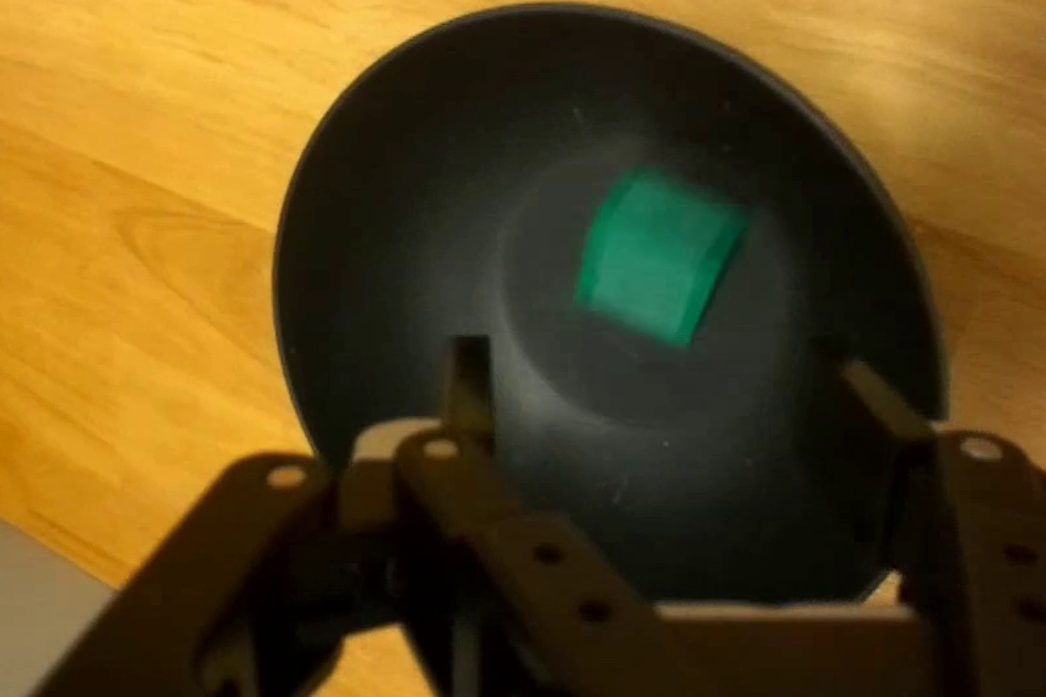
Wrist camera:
1. Compared to 2 centimeters, is the green block at (666, 231) wider? Write 1 for yes and 0 for no.
1
2. camera to the green block at (666, 231) distance pls
Use centimetres. Leave out the unit.
26.1
